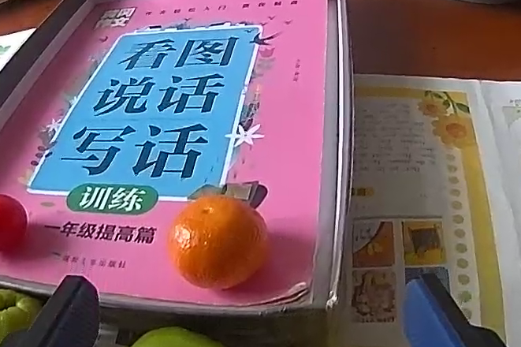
**Question:** Please report the distance between the lens and the small orange near x=217, y=239. (Unit: inches) Just the number.
**Answer:** 6.9

**Question:** check: width of the small orange near x=217, y=239 < 4 in? Write 1 for yes and 0 for no.
**Answer:** 1

